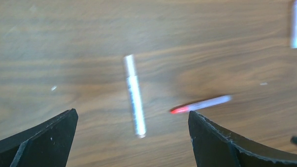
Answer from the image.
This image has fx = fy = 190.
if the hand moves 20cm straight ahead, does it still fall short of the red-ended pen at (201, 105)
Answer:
No
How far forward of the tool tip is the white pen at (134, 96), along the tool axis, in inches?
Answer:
3.6in
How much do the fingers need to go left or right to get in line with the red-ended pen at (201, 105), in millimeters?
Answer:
103mm right
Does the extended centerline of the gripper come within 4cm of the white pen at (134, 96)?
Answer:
No
